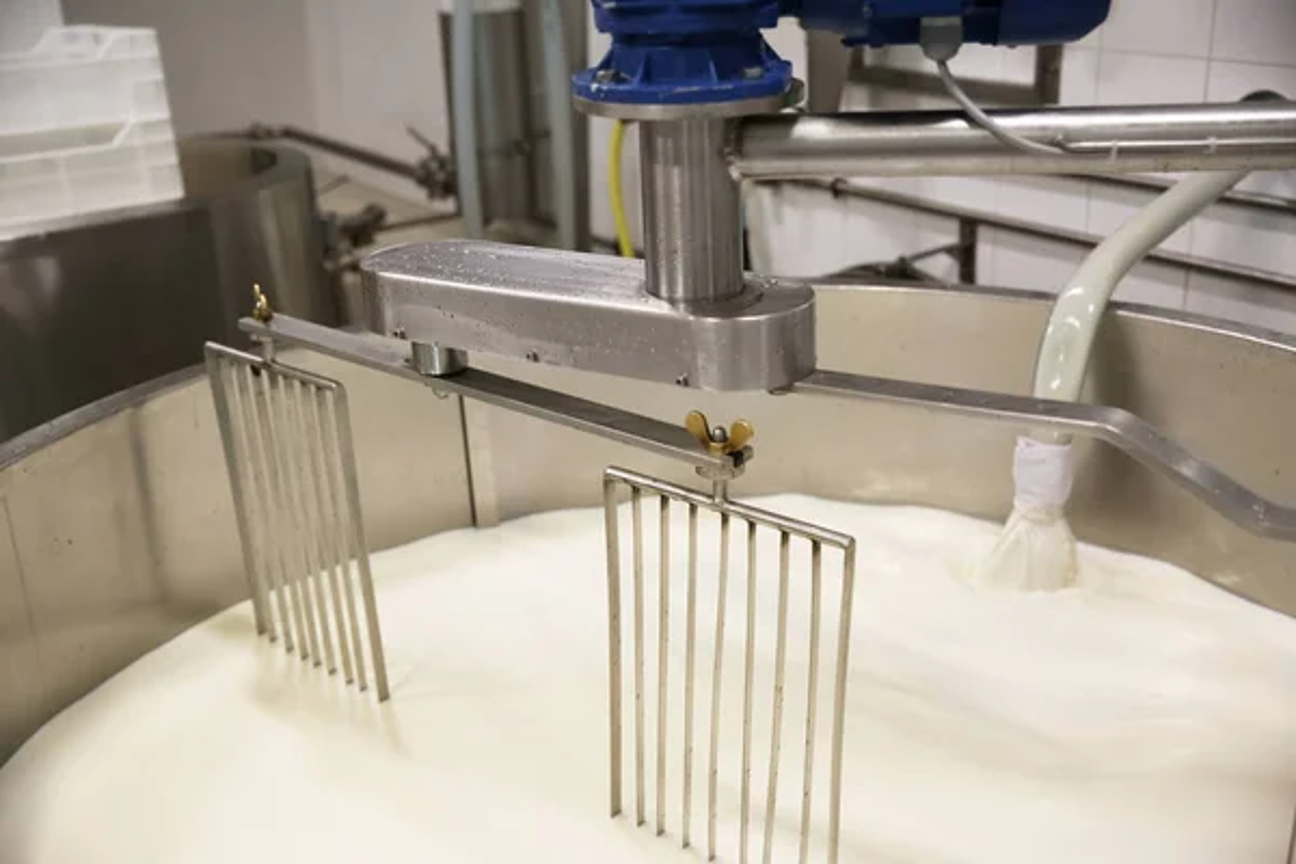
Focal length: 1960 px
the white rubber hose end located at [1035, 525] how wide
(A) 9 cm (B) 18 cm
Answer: (A) 9 cm
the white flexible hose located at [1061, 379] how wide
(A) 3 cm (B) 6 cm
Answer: (B) 6 cm
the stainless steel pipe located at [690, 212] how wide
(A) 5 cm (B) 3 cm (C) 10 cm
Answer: (C) 10 cm
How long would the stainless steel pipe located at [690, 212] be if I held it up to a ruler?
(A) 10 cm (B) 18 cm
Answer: (B) 18 cm
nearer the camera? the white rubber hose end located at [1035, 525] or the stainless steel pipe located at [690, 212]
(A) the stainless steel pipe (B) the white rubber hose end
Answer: (A) the stainless steel pipe
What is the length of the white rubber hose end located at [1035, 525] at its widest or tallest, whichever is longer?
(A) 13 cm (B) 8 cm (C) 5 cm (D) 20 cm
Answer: (D) 20 cm
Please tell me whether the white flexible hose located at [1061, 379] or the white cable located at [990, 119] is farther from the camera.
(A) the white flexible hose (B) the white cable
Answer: (A) the white flexible hose
